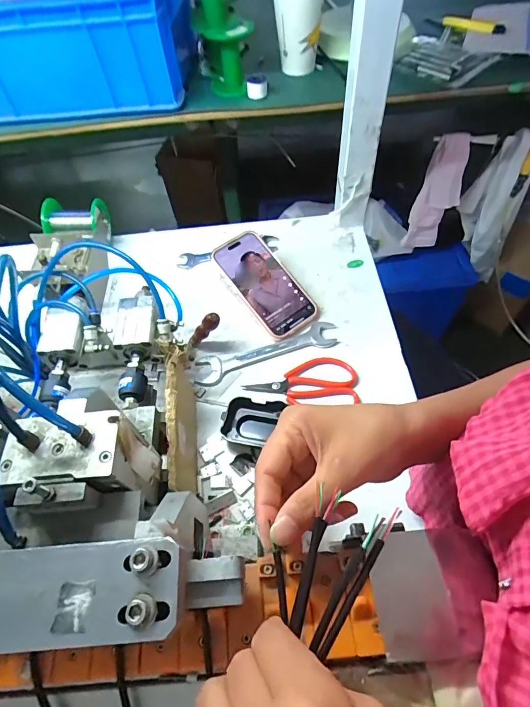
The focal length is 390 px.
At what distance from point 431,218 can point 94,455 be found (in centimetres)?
90.8

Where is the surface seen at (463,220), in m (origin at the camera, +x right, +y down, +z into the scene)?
(0.476, -0.318, 0.935)

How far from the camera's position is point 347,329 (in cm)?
49.4

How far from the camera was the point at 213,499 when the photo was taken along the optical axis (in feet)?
1.284

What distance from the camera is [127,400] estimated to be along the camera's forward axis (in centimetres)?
36.0

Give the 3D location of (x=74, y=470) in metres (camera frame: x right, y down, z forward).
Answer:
(-0.112, 0.069, 0.228)

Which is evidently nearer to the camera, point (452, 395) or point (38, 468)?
point (38, 468)

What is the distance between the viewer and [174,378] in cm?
36.2

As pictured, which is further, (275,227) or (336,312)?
(275,227)

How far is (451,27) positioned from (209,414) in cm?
74.7

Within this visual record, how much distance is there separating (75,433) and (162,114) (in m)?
0.484

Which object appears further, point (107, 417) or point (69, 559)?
point (107, 417)

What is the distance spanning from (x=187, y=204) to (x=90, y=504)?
149.1 cm

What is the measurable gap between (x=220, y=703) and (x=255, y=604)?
8.0cm

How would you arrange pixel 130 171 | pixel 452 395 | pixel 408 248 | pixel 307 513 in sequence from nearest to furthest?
1. pixel 307 513
2. pixel 452 395
3. pixel 408 248
4. pixel 130 171

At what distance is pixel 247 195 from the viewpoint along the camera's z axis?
4.312ft

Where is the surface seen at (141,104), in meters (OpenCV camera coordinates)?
(-0.167, -0.336, 0.527)

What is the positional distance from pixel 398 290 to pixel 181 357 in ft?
2.450

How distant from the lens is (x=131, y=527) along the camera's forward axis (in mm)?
235

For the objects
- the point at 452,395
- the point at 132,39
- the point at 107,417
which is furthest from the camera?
the point at 132,39

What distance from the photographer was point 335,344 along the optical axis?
0.487 m

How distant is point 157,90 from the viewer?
1.694 feet

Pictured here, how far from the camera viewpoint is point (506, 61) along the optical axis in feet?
1.860
